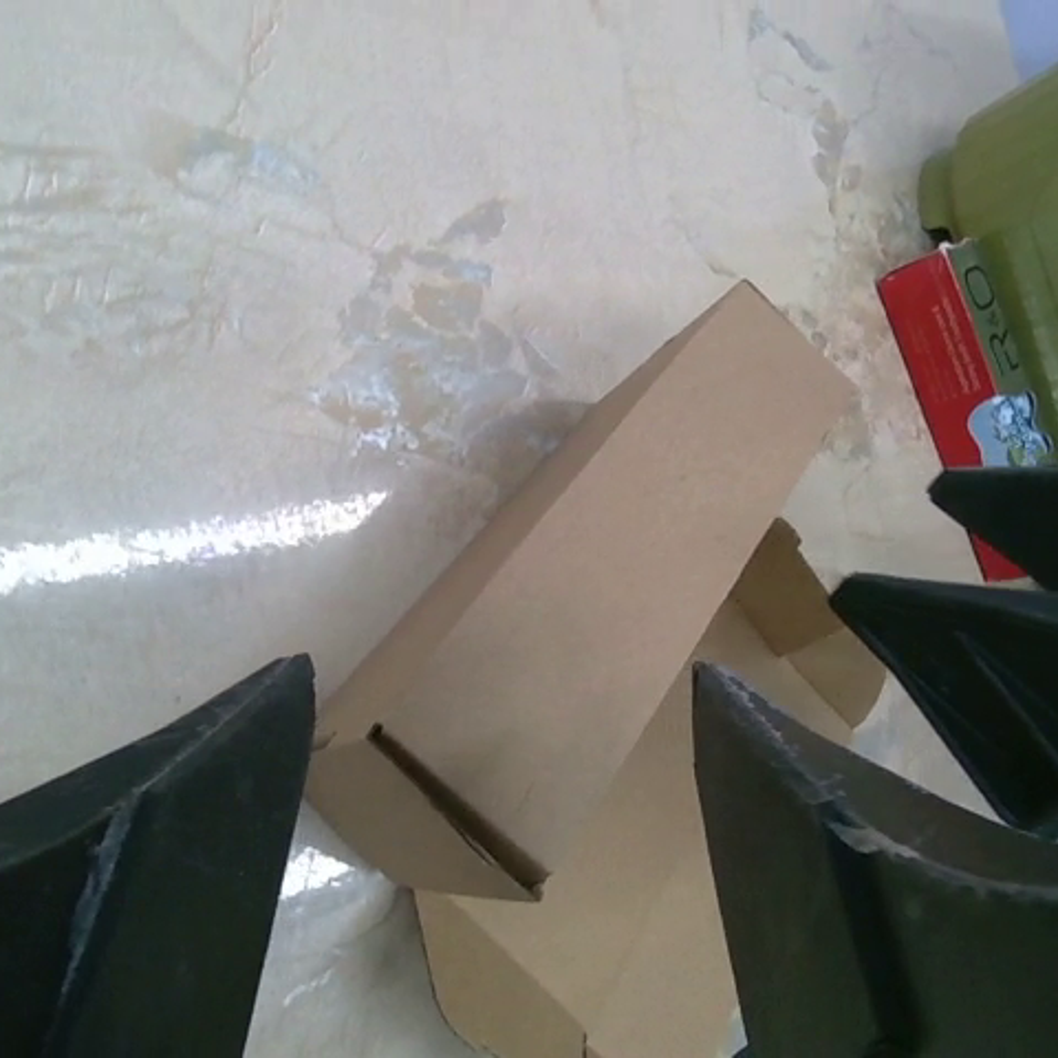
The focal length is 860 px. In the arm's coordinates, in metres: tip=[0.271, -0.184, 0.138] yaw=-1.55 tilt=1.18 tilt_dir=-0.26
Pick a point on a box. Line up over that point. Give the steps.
Box: pixel (986, 417)
Where the gripper would land: (415, 690)
Gap right in the image ≈ 0.357 m
Gap up in the image ≈ 0.162 m
Image right, in the arm's axes = (cos(yaw), sin(yaw)) = (cos(-1.55), sin(-1.55)) = (0.021, -1.000)
Image up, in the arm's axes = (-sin(yaw), cos(yaw)) = (1.000, 0.021)
Move = gap right * image right + gap up * image up = 0.357 * (0.021, -1.000) + 0.162 * (1.000, 0.021) = (0.169, -0.354) m
Target = tip + move = (0.271, -0.184) + (0.169, -0.354) = (0.440, -0.538) m
Length of the move = sqrt(0.169^2 + (-0.354)^2) = 0.392 m
Lined up already (within 0.02 m)? 0.392 >= 0.02, so no
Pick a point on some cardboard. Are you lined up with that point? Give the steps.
Cardboard: pixel (481, 732)
Where the gripper would land: (415, 690)
Gap right in the image ≈ 0.015 m
Gap up in the image ≈ -0.008 m
Image right, in the arm's axes = (cos(yaw), sin(yaw)) = (cos(-1.55), sin(-1.55)) = (0.021, -1.000)
Image up, in the arm's axes = (-sin(yaw), cos(yaw)) = (1.000, 0.021)
Move = gap right * image right + gap up * image up = 0.015 * (0.021, -1.000) + (-0.008) * (1.000, 0.021) = (-0.008, -0.015) m
Target = tip + move = (0.271, -0.184) + (-0.008, -0.015) = (0.263, -0.199) m
Length of the move = sqrt((-0.008)^2 + (-0.015)^2) = 0.017 m
Lined up (within 0.02 m)? 0.017 < 0.02, so yes
